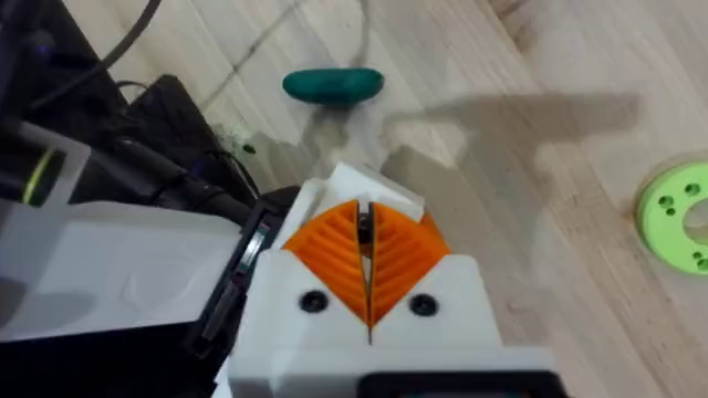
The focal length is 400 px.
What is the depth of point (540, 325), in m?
0.37
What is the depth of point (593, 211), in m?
0.34
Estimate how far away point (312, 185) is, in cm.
20.3
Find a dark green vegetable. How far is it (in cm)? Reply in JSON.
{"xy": [337, 87], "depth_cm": 34.6}
